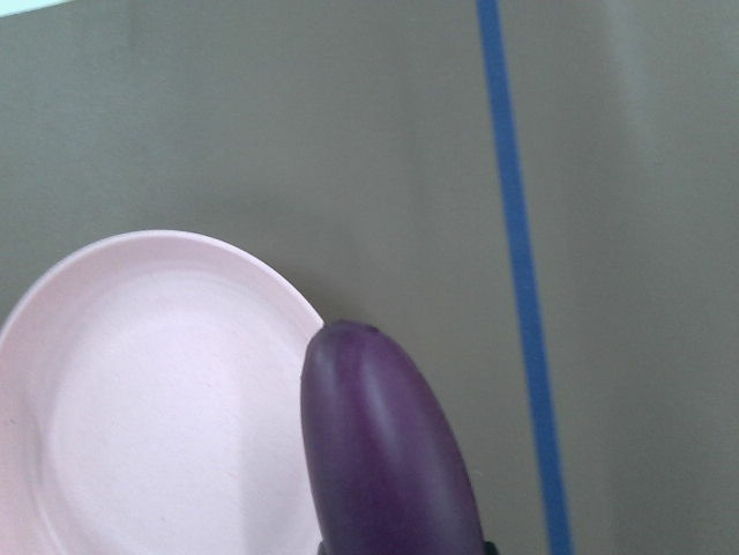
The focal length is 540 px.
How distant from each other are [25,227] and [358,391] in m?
0.245

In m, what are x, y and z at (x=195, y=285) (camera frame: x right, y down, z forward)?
(-0.087, 0.003, 0.267)

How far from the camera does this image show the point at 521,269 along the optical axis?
24.4cm

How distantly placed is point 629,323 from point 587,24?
0.137 meters

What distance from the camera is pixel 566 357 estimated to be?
23.7 cm

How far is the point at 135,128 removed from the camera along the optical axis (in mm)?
290

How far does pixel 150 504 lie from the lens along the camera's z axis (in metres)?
0.267

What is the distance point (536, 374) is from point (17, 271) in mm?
282

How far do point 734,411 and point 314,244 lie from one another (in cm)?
19.8

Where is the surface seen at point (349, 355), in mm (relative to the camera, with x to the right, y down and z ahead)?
(-6, 24, 168)

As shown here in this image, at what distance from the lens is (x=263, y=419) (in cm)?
25.8

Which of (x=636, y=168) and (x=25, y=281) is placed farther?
(x=25, y=281)

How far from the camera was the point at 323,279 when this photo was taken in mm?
262

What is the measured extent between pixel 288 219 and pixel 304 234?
1.2 cm

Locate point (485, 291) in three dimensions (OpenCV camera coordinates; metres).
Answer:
(0.053, 0.006, 0.246)

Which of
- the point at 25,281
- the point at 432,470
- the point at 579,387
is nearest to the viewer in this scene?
the point at 432,470

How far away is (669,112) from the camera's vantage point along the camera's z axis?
0.235 meters

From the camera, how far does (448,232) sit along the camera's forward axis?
9.85 inches

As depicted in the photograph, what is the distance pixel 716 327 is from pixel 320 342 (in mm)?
169

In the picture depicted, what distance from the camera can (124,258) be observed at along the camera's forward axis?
264 millimetres

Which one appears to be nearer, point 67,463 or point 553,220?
point 553,220

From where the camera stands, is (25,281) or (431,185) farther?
(25,281)

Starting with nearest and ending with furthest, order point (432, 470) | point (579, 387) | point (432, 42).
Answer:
point (432, 470), point (579, 387), point (432, 42)
